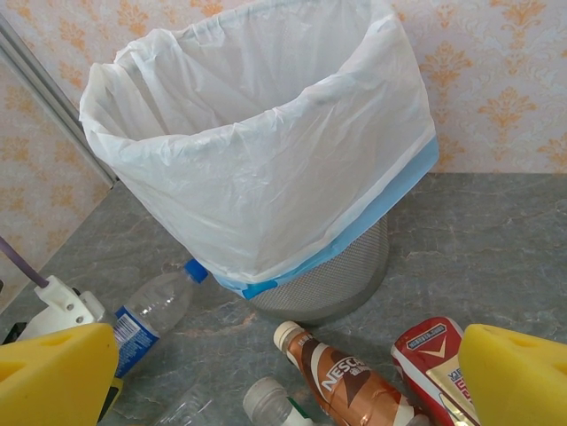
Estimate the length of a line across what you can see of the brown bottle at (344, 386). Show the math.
Physical size ≈ 5.1 cm
Opposite edges: (325, 410), (363, 364)
Apparent size = sqrt((363 - 325)^2 + (410 - 364)^2) = 60 px
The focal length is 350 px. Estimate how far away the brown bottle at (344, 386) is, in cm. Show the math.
Distance = focal length * physical size / apparent size = 350 * 5.1 / 60 = 29.7 cm
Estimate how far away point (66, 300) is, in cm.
32.7
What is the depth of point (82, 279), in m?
0.575
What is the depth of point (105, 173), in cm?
80.4
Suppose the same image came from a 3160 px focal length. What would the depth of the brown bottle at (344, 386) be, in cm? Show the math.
Distance = focal length * physical size / apparent size = 3160 * 5.1 / 60 = 268.6 cm
